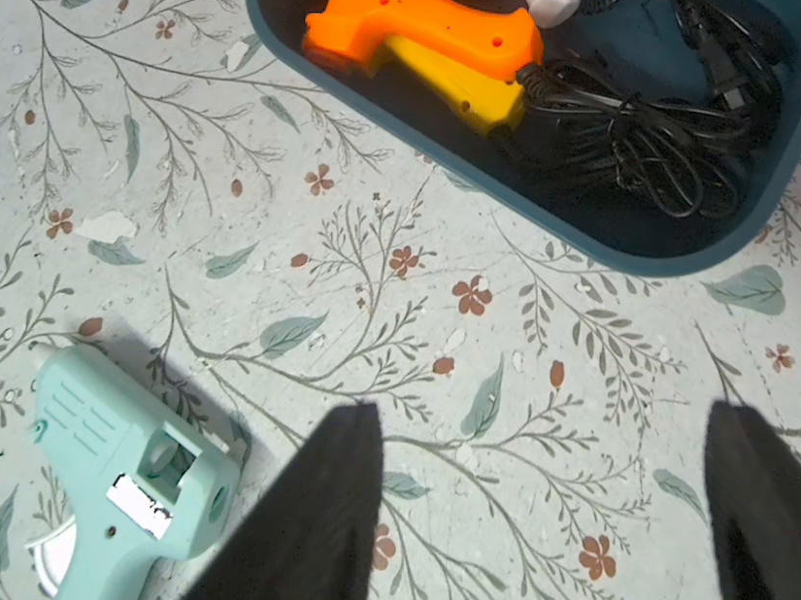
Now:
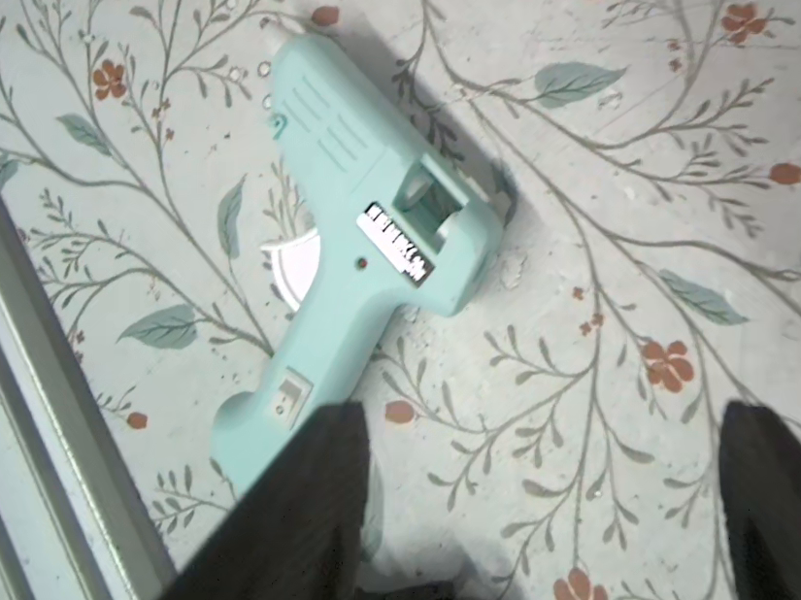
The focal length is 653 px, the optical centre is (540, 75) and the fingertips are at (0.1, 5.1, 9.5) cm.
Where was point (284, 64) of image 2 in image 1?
[46, 376]
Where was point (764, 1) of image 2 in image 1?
[415, 242]
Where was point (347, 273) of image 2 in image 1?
[99, 544]
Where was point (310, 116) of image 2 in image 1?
[67, 414]
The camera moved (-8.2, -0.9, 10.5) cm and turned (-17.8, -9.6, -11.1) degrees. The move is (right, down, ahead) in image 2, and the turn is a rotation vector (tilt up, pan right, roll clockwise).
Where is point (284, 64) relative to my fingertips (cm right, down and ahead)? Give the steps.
Match in image 1: (46, 376)
Lens distortion: small
With the camera's turn undone = (46, 376) rotated by (17.8, 9.6, 11.1) degrees = (202, 65)
Shift in x = 202 - 284 = -82 px
Pixels from centre = 202 - 540 = -338 px
Depth = (focal length * move right - pixels from centre * move ahead) / shift = (653 * (-8.2) - (-338) * 10.5) / (-82) = (-5354.6 - (-3549)) / (-82) = -1805.6 / (-82) = 22.0 cm
Right of the camera = (x - centre x) * depth / focal length = (284 - 540) * 22.0 / 653 = -8.6 cm
Down from the camera = (y - centre y) * depth / focal length = (64 - 75) * 22.0 / 653 = -0.4 cm
Offset = (right, down, depth) - fingertips = (-8.6, -0.4, 22.0) - (0.1, 5.1, 9.5) = (-8.7, -5.5, 12.5) cm
Would the fingertips close on that exact spot? no
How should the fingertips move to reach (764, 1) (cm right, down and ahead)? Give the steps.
Match in image 1: (415, 242)
Lens distortion: small
With the camera's turn undone = (415, 242) rotated by (17.8, 9.6, 11.1) degrees = (519, 20)
Shift in x = 519 - 764 = -245 px
Pixels from centre = 519 - 540 = -21 px
Depth = (focal length * move right - pixels from centre * move ahead) / shift = (653 * (-8.2) - (-21) * 10.5) / (-245) = (-5354.6 - (-220.5)) / (-245) = -5134.1 / (-245) = 21.0 cm
Right of the camera ≈ 7.2 cm
Down from the camera ≈ -2.2 cm
Offset = (right, down, depth) - fingertips = (7.2, -2.2, 21.0) - (0.1, 5.1, 9.5) = (7.1, -7.3, 11.5) cm
Would the fingertips close on that exact spot? no
